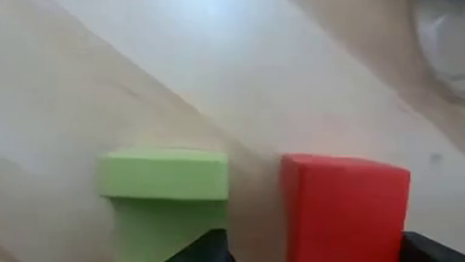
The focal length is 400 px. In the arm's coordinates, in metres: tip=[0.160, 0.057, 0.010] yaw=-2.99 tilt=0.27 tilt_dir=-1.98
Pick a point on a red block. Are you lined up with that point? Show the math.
Red block: at (344, 192)
Where the gripper would land: (316, 247)
Error right in the image ≈ 0.005 m
Error up in the image ≈ 0.017 m
Image right, in the arm's axes = (cos(yaw), sin(yaw)) = (cos(-2.99), sin(-2.99)) = (-0.989, -0.151)
Image up, in the arm's axes = (-sin(yaw), cos(yaw)) = (0.151, -0.989)
Move = error right · image right + error up · image up = 0.005 · (-0.989, -0.151) + 0.017 · (0.151, -0.989) = (-0.002, -0.018) m
Target = tip + move = (0.160, 0.057) + (-0.002, -0.018) = (0.158, 0.039) m
Length of the move = √((-0.002)² + (-0.018)²) = 0.018 m
Lined up (within 0.02 m)? 0.018 < 0.02, so yes
